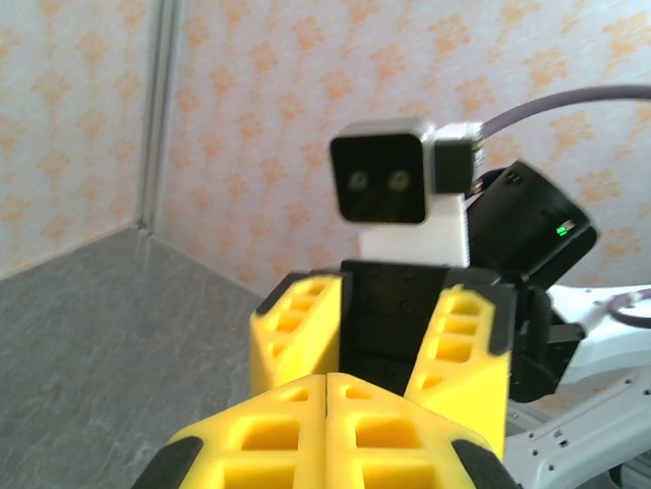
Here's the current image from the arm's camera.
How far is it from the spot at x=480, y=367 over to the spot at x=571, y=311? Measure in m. Roughly 0.234m.
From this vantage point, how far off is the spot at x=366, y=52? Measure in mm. 636mm, roughly.
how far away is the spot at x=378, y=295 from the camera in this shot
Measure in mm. Somewhere near 185mm.
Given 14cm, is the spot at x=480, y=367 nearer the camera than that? Yes
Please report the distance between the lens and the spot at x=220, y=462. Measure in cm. 5.8cm from the camera.
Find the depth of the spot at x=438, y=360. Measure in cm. 11.6cm or so.
